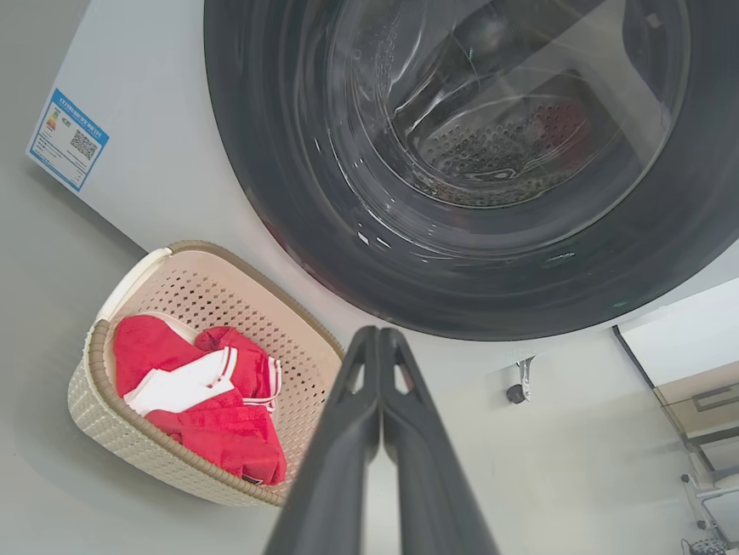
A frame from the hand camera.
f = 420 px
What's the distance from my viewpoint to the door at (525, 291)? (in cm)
38.3

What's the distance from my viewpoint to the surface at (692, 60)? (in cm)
27.8

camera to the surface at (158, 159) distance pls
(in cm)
40.2

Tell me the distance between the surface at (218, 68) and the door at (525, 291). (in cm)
31.9

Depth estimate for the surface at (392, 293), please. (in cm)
41.2

